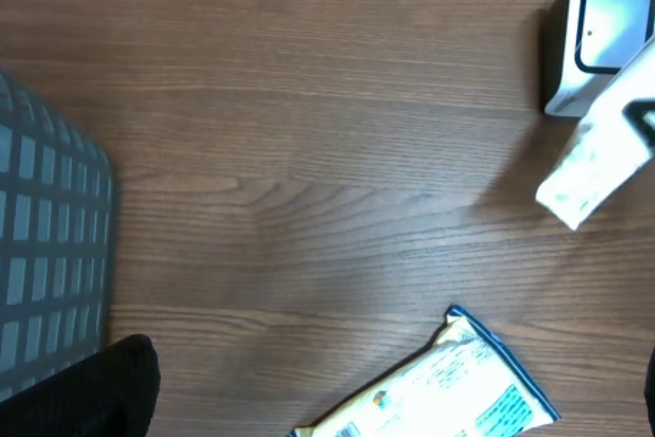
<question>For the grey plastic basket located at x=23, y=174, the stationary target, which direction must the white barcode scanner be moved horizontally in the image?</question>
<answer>Left.</answer>
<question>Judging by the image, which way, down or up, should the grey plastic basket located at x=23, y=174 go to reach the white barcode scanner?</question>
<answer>Up.</answer>
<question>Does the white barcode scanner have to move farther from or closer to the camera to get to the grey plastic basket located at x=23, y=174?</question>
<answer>Closer.</answer>
